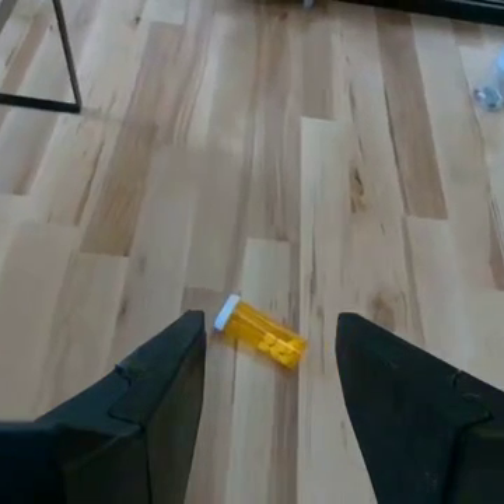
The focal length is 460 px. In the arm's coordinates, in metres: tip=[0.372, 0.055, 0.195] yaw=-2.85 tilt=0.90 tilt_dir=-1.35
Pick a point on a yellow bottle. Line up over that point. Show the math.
Yellow bottle: pixel (242, 322)
Spot straight below the gripper: (224, 455)
Gap right in the image ≈ 0.010 m
Gap up in the image ≈ 0.083 m
Image right, in the arm's axes = (cos(yaw), sin(yaw)) = (cos(-2.85), sin(-2.85)) = (-0.958, -0.287)
Image up, in the arm's axes = (-sin(yaw), cos(yaw)) = (0.287, -0.958)
Move = gap right * image right + gap up * image up = 0.010 * (-0.958, -0.287) + 0.083 * (0.287, -0.958) = (0.014, -0.082) m
Target = tip + move = (0.372, 0.055) + (0.014, -0.082) = (0.386, -0.027) m
Distance to move = sqrt(0.014^2 + (-0.082)^2) = 0.083 m
Lined up already (within 0.02 m)? 0.083 >= 0.02, so no
